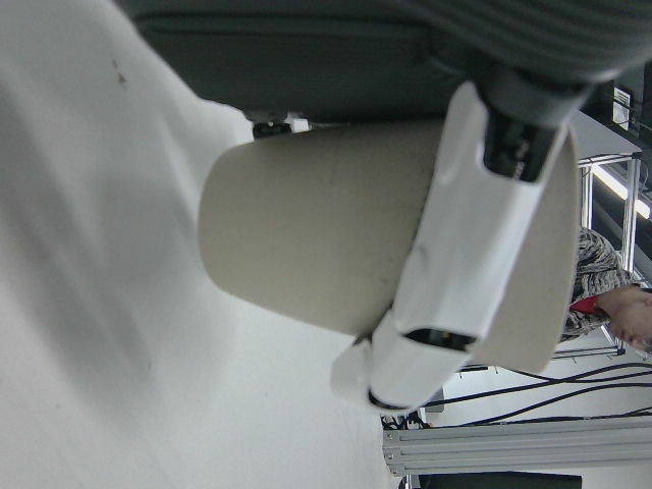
Prompt: Judge whether the spot at pixel 435,312 lies more than 0.1 m away from the camera.
Response: No

Prompt: Does the camera see the spot at pixel 550,296 from a shorter distance than the spot at pixel 83,382?
Response: Yes

Prompt: How far is the spot at pixel 113,101 from where the picture was taken, in metres?
Response: Approximately 0.179 m

Prompt: How far from the camera would you say the spot at pixel 316,53 is, in metres?
Response: Approximately 0.079 m

